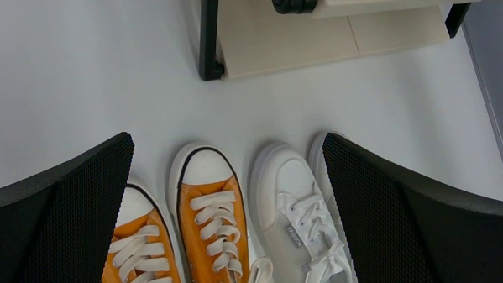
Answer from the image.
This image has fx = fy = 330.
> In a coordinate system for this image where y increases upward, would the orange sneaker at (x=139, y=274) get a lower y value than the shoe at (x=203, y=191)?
yes
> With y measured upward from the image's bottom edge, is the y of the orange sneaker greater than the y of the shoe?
no
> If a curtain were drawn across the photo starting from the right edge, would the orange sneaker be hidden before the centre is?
no
